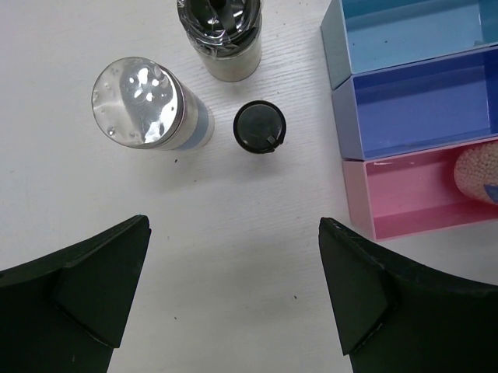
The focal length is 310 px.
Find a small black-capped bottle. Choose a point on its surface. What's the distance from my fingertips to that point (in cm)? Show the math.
Where the fingertips would meet: at (232, 223), depth ≈ 14.9 cm
Small black-capped bottle: at (260, 127), depth ≈ 23.6 cm
Ahead = object depth − fingertip depth = 23.6 − 14.9 = 8.7 cm
Right of the fingertips ≈ 1.9 cm
Down from the fingertips ≈ -6.5 cm
Distance = √(ahead² + right² + down²) = √(8.7² + 1.9² + (-6.5)²) = 11.0 cm
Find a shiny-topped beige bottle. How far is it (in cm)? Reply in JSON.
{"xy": [224, 35], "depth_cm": 22.4}
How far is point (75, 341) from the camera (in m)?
0.09
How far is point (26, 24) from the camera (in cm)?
33.6
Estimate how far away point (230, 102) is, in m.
0.34
